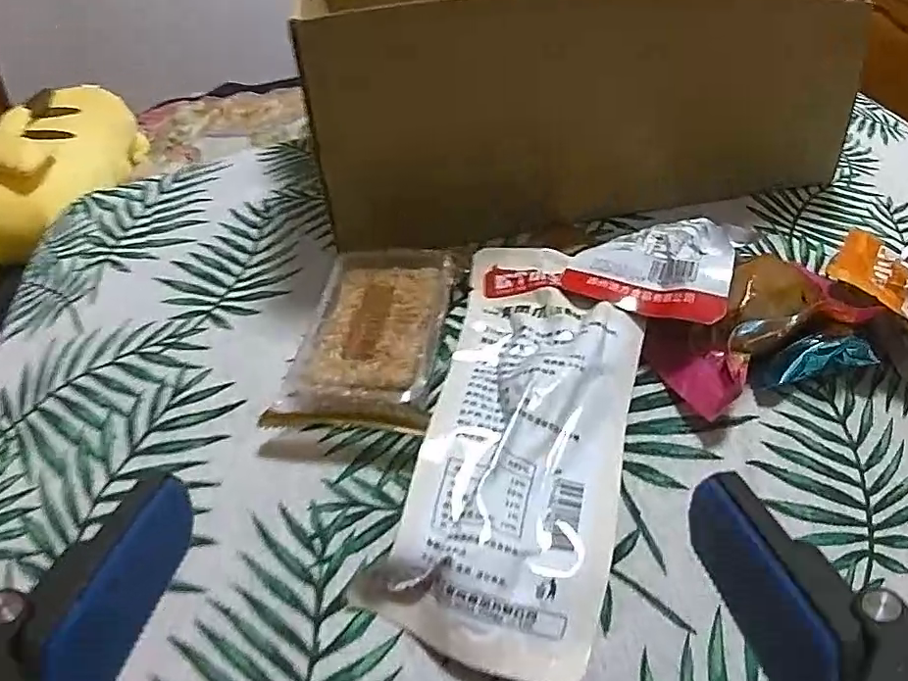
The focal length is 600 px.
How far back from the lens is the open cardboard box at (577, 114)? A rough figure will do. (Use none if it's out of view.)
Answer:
26 centimeters
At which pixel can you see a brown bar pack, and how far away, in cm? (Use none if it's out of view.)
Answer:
(374, 329), 23 centimeters
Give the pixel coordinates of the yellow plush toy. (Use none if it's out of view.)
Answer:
(40, 163)
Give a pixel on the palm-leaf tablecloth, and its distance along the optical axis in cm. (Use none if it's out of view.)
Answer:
(271, 643), 16 centimeters
